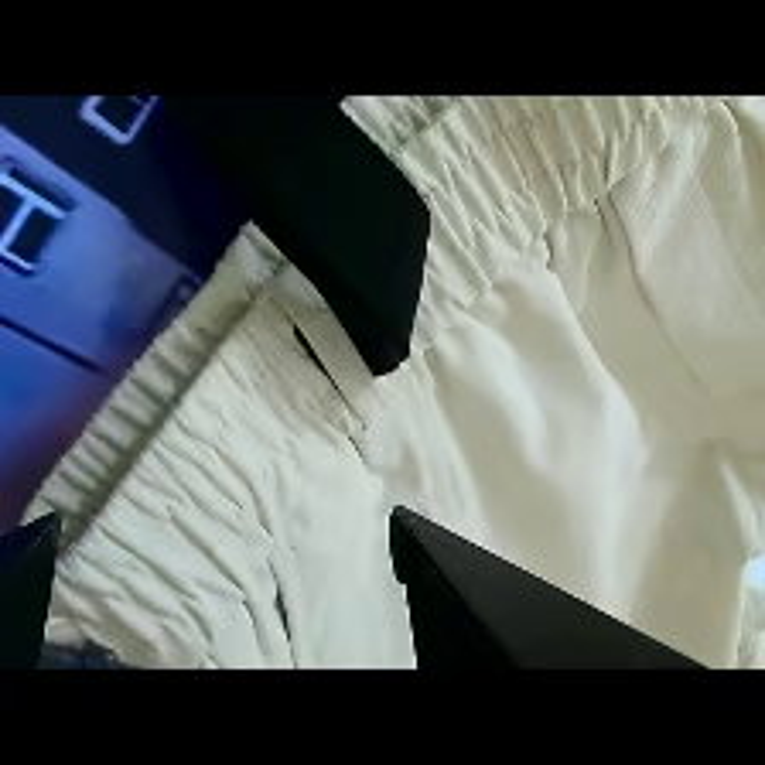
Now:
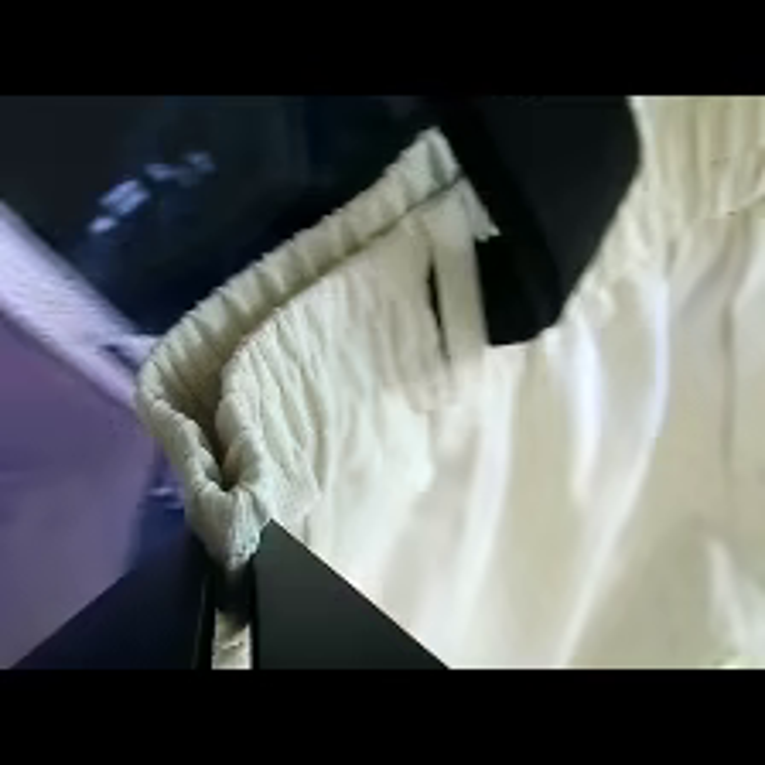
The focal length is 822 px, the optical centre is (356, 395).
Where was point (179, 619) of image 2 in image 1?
on the gripper
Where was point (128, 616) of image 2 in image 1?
on the gripper
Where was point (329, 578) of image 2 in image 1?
on the gripper
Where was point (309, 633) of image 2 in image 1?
on the gripper
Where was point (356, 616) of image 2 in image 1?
on the gripper
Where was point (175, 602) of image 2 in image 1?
on the gripper
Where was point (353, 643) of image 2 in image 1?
on the gripper
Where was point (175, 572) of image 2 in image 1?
on the gripper
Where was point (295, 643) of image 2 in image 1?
on the gripper
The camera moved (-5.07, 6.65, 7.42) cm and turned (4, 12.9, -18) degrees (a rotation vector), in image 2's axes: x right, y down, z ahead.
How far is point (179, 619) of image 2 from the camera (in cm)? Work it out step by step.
In image 1: it moves with the camera, so can't triangulate
Depth ≈ 11.3 cm
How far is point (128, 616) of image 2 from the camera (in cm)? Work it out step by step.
In image 1: it moves with the camera, so can't triangulate
Depth ≈ 11.2 cm
